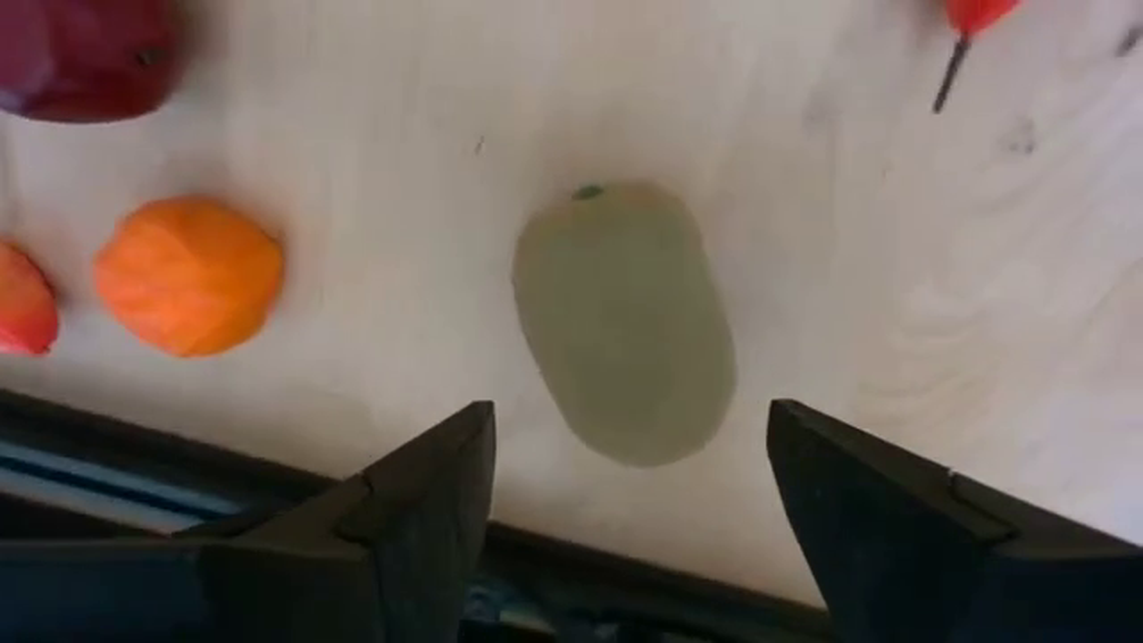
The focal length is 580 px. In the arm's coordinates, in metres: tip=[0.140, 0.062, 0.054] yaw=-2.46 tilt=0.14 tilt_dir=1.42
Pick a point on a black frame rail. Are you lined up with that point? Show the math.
Black frame rail: pixel (590, 590)
Spot straight below the gripper: (634, 298)
Offset right in the image ≈ -0.010 m
Offset up in the image ≈ -0.108 m
Image right, in the arm's axes = (cos(yaw), sin(yaw)) = (cos(-2.46), sin(-2.46)) = (-0.777, -0.630)
Image up, in the arm's axes = (-sin(yaw), cos(yaw)) = (0.630, -0.777)
Move = offset right × image right + offset up × image up = -0.010 × (-0.777, -0.630) + (-0.108) × (0.630, -0.777) = (-0.060, 0.090) m
New position = tip + move = (0.140, 0.062) + (-0.060, 0.090) = (0.080, 0.152) m
Length of the move = √((-0.060)² + 0.090²) = 0.108 m
Lined up (within 0.02 m)? 0.108 ≥ 0.02, so no
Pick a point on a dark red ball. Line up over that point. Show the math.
Dark red ball: pixel (81, 52)
Spot straight below the gripper: (634, 298)
Offset right in the image ≈ -0.113 m
Offset up in the image ≈ 0.064 m
Image right, in the arm's axes = (cos(yaw), sin(yaw)) = (cos(-2.46), sin(-2.46)) = (-0.777, -0.630)
Image up, in the arm's axes = (-sin(yaw), cos(yaw)) = (0.630, -0.777)
Move = offset right × image right + offset up × image up = -0.113 × (-0.777, -0.630) + 0.064 × (0.630, -0.777) = (0.128, 0.021) m
New position = tip + move = (0.140, 0.062) + (0.128, 0.021) = (0.268, 0.083) m
Length of the move = √(0.128² + 0.021²) = 0.130 m
Lined up to begin with (within 0.02 m)? 0.130 ≥ 0.02, so no
